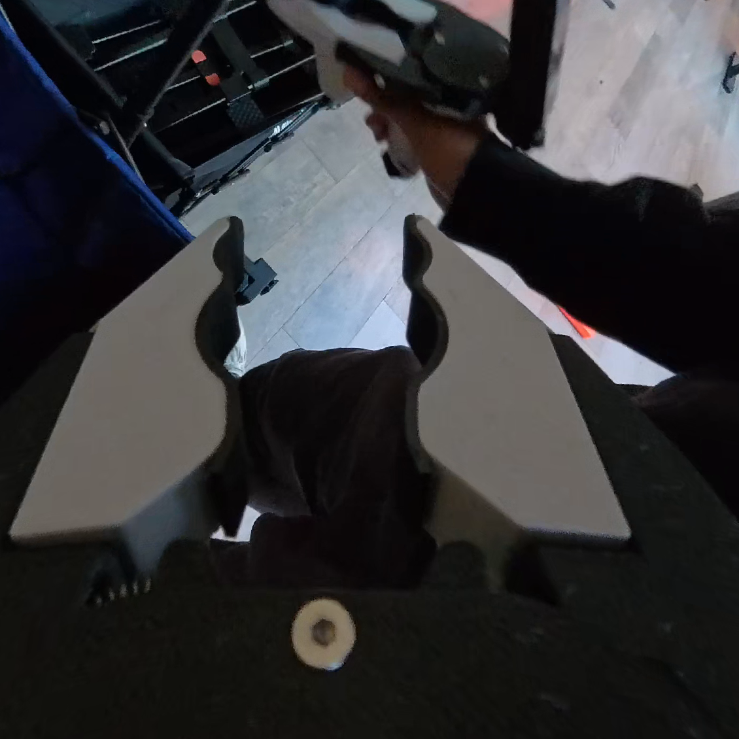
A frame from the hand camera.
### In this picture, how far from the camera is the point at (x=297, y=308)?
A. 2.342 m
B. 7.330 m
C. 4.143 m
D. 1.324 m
D

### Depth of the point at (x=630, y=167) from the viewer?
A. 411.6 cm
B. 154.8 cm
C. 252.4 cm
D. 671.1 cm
C

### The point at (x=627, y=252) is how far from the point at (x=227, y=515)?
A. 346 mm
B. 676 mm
A

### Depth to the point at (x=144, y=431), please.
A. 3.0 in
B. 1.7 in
A

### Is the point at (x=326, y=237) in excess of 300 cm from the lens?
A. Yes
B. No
B

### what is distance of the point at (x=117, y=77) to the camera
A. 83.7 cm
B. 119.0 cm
A

